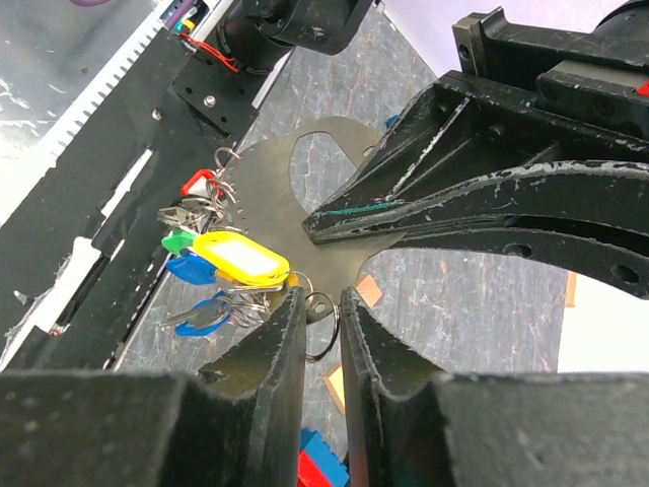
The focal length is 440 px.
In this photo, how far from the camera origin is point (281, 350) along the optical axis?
0.090m

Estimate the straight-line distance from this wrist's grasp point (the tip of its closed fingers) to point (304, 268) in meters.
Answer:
0.023

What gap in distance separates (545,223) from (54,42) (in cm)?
38.1

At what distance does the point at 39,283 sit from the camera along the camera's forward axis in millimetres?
315

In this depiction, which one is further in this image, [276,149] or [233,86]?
[233,86]

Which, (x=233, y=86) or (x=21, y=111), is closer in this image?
(x=21, y=111)

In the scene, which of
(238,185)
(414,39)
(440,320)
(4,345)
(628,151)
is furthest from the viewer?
(414,39)

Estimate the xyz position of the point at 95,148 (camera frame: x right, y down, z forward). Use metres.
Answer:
(-0.183, -0.076, 0.351)

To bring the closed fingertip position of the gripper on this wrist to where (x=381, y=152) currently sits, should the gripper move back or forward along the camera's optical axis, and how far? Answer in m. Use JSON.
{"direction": "forward", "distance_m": 0.028}

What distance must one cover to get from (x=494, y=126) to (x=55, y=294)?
0.317 metres

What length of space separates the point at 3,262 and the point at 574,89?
0.350 metres

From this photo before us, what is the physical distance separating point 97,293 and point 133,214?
69mm

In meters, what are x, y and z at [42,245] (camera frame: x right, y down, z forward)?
(-0.206, 0.001, 0.319)

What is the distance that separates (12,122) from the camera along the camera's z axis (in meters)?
0.319

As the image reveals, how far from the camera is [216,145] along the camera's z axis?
42.2cm

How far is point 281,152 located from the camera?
9.03 inches

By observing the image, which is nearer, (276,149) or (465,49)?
(465,49)

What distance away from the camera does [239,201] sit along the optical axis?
0.704 feet

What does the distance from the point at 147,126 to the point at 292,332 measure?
1.109ft

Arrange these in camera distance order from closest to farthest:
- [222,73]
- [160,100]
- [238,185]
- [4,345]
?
[238,185]
[4,345]
[160,100]
[222,73]

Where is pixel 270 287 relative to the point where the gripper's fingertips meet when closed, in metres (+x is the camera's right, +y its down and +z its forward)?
(-0.020, 0.000, 0.018)

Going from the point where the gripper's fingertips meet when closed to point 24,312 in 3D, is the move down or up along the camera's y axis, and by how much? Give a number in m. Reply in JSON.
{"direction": "down", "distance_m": 0.032}

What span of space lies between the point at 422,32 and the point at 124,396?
75.3cm

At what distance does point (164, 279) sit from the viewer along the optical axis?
0.374 metres

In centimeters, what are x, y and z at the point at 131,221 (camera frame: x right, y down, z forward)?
(-15.9, -1.8, 36.2)

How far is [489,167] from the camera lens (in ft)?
0.493

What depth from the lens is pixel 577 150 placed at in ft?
0.413
